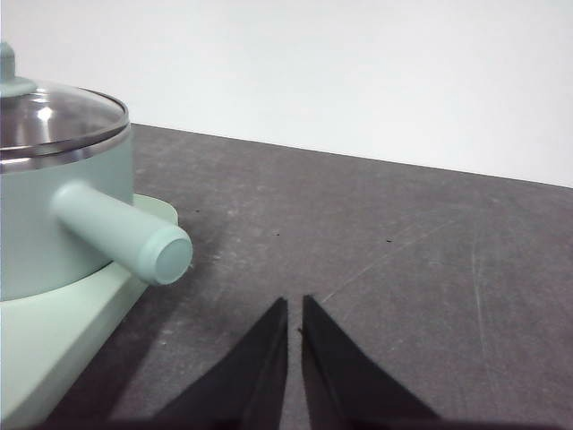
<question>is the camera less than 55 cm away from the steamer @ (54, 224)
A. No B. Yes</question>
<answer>B</answer>
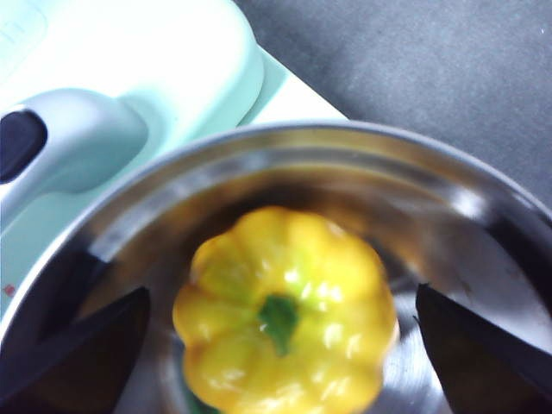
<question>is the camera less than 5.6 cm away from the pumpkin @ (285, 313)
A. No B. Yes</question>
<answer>A</answer>
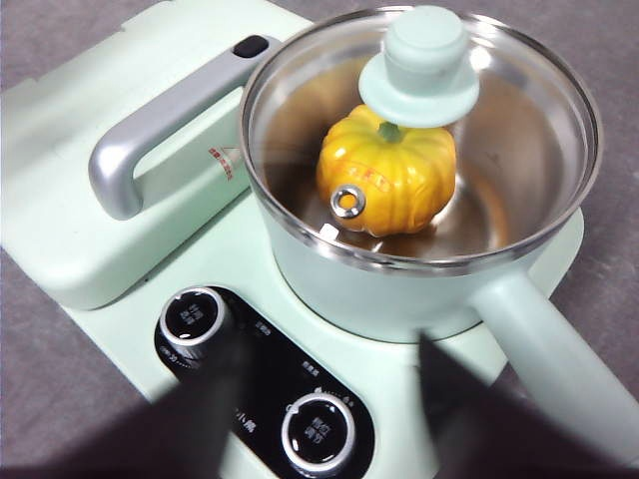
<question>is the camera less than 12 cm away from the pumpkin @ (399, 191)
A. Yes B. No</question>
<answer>B</answer>
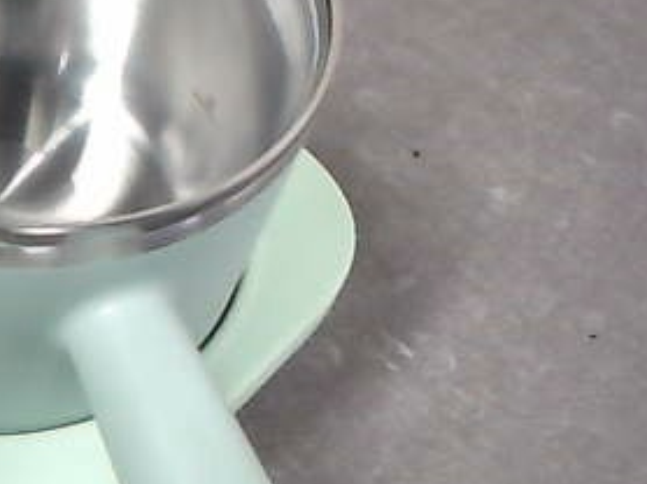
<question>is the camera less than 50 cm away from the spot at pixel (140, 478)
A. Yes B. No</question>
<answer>A</answer>
